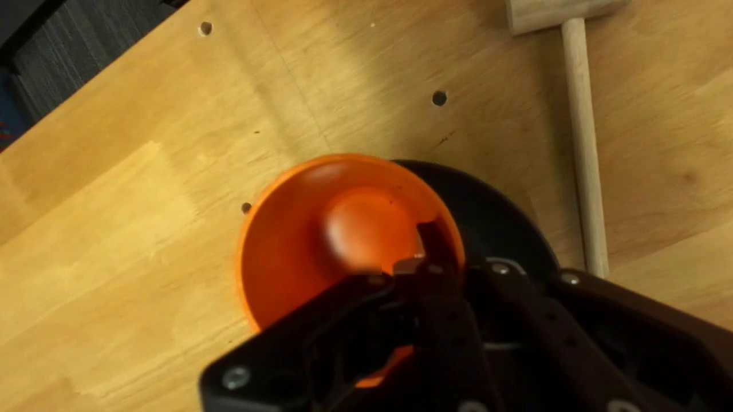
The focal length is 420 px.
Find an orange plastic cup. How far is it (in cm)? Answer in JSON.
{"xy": [337, 213], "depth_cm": 20.5}
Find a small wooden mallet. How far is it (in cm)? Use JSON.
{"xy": [528, 18], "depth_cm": 22.9}
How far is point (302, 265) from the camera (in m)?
0.20
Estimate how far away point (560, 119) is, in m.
0.25
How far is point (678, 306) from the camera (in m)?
0.25
